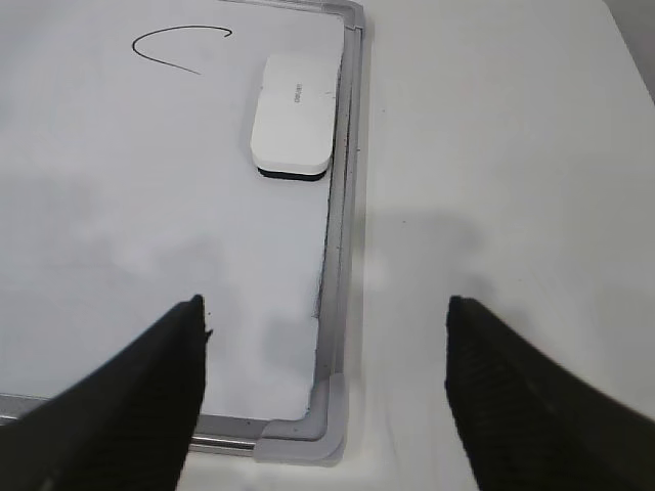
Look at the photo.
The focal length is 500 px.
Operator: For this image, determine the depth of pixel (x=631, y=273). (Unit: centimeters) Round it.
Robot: 37 centimeters.
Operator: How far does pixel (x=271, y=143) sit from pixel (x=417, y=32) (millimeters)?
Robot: 243 millimeters.
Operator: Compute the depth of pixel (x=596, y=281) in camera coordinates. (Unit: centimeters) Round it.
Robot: 36 centimeters.
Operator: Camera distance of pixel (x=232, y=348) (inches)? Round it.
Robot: 12 inches.
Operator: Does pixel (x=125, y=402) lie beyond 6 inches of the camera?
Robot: No.
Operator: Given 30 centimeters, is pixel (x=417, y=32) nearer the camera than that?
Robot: No.
